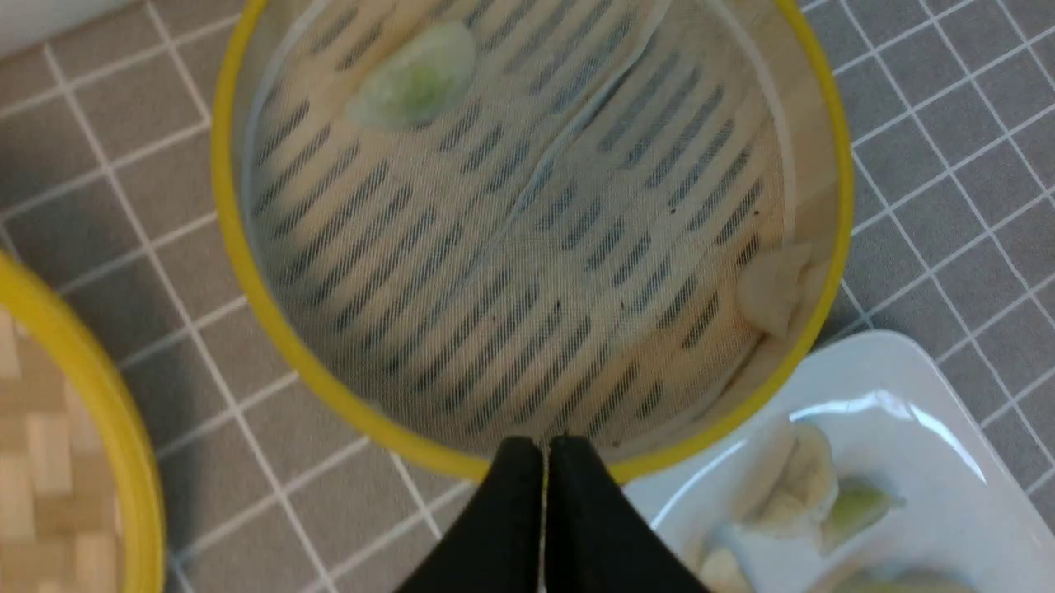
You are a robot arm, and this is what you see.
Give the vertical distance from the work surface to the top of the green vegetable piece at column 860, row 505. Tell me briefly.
It reaches 0.027 meters.
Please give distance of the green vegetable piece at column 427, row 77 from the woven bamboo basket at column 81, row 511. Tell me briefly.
Around 0.225 meters.
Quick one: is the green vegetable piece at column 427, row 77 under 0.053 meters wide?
yep
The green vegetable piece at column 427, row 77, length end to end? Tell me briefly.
Roughly 0.067 meters.
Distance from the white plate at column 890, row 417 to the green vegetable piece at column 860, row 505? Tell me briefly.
Looks like 0.053 meters.
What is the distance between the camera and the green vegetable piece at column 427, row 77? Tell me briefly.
Estimated at 0.338 meters.
